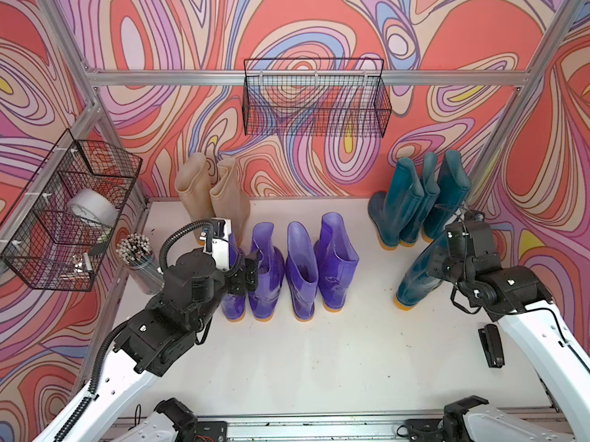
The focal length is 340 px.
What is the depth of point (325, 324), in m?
0.933
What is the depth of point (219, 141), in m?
1.094
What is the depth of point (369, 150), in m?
1.129
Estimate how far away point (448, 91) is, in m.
0.965
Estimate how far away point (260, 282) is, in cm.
77.7
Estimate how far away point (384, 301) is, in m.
0.973
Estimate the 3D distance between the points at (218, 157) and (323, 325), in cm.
63.9
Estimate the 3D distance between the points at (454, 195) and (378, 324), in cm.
40.9
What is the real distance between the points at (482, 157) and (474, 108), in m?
0.187
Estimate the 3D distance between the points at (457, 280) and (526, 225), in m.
0.550
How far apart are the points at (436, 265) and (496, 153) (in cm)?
64.0
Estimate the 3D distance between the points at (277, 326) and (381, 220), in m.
0.467
